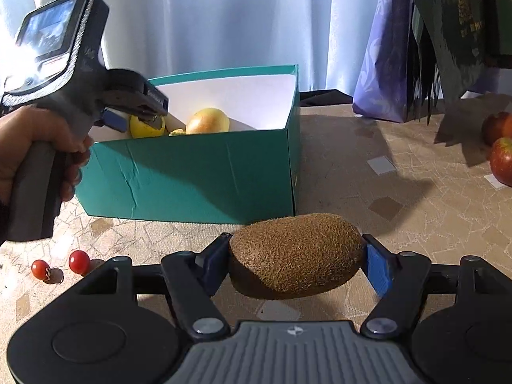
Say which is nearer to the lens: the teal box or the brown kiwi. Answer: the brown kiwi
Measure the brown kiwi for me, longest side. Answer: about 2.3 inches
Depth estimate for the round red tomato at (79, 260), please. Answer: about 9.4 inches
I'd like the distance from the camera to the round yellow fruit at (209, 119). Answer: about 16.0 inches
